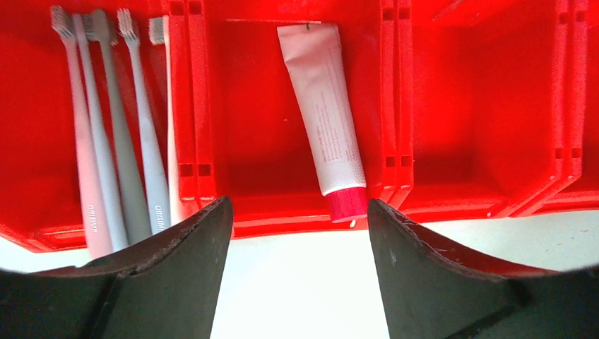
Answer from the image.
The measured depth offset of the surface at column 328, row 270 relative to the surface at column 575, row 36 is 7.4 cm.
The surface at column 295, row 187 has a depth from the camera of 25.5 cm.
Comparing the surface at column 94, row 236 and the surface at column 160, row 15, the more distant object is the surface at column 160, row 15.
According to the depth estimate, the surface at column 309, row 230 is 22.7 cm from the camera.
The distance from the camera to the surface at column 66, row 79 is 22.4 cm.
